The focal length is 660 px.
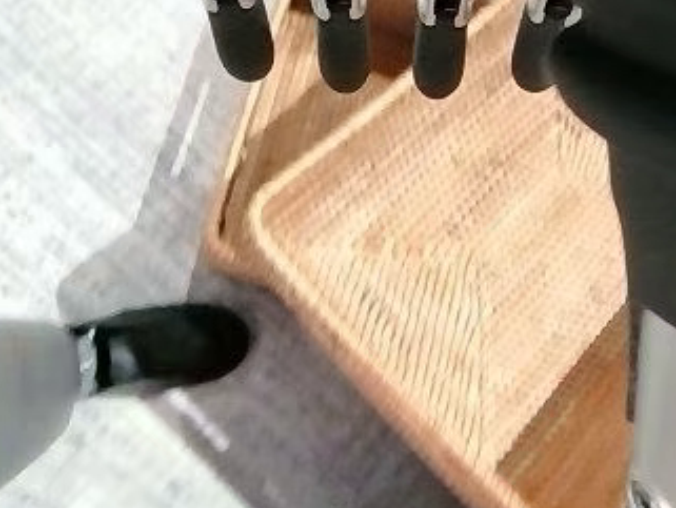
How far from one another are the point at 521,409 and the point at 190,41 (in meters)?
0.442

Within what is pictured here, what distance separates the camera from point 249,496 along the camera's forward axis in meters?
0.592

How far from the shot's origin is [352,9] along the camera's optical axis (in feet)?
0.544

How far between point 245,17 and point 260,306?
46.9cm

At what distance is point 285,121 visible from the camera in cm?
59.2

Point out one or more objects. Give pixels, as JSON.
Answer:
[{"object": "basket", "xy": [449, 247]}]

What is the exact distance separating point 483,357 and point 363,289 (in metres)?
0.106

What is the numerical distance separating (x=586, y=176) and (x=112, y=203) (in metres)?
0.412

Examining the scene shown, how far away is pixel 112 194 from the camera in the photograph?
1.953 feet

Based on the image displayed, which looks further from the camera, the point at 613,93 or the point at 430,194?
the point at 430,194

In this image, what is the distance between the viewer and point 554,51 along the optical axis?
6.6 cm

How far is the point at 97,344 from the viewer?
527mm

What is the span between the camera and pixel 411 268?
50.3cm

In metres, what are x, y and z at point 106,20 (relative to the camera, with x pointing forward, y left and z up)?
(0.608, 0.210, 0.216)

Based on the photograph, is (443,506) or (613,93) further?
(443,506)

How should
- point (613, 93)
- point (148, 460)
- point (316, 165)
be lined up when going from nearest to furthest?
point (613, 93) → point (316, 165) → point (148, 460)

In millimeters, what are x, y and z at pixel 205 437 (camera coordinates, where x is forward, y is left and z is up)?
(589, 112, -157)

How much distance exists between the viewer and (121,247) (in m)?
0.592
